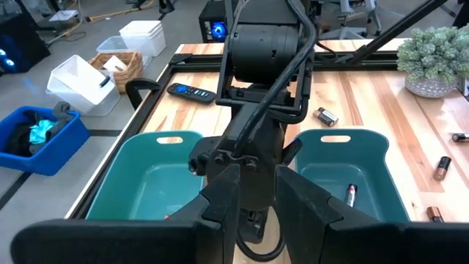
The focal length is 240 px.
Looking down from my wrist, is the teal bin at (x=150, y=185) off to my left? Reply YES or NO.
YES
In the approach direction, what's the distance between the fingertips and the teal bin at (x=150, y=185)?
0.28 m
